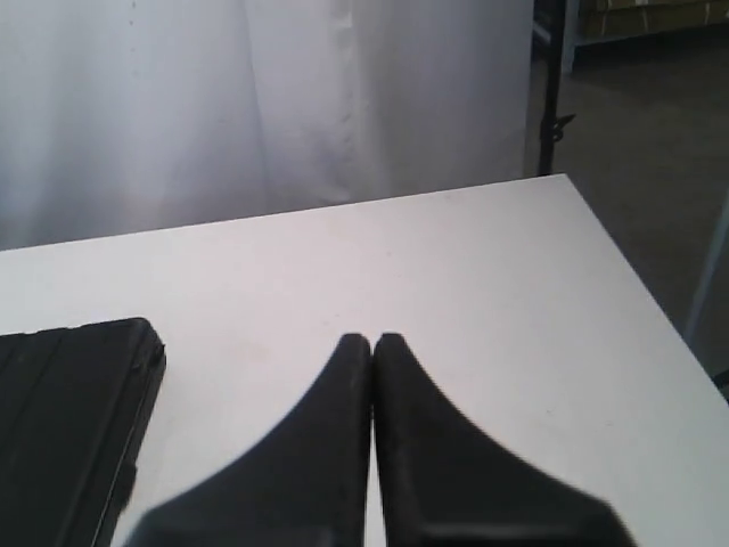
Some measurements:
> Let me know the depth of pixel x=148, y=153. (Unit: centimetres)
81.6 centimetres
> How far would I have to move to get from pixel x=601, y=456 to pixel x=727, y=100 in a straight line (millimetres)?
2419 millimetres
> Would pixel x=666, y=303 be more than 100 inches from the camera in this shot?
no
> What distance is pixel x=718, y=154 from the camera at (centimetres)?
199.2 centimetres
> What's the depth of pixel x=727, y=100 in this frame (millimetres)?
2292 millimetres
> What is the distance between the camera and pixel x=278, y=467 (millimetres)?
67 millimetres
